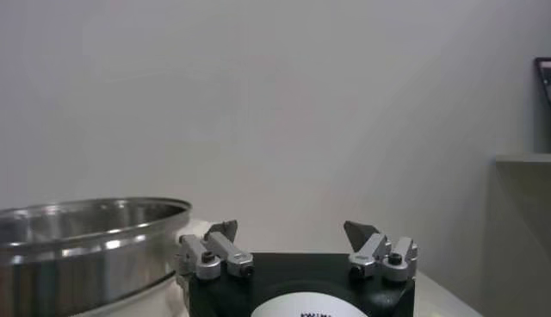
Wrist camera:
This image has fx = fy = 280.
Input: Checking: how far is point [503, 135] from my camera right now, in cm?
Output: 82.0 centimetres
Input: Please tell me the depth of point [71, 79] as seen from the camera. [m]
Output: 0.605 metres
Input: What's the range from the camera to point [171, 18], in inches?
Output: 24.8 inches
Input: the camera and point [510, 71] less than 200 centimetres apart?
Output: Yes
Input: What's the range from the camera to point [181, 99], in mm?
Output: 634 millimetres
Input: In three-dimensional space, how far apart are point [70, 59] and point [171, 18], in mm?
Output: 234 millimetres
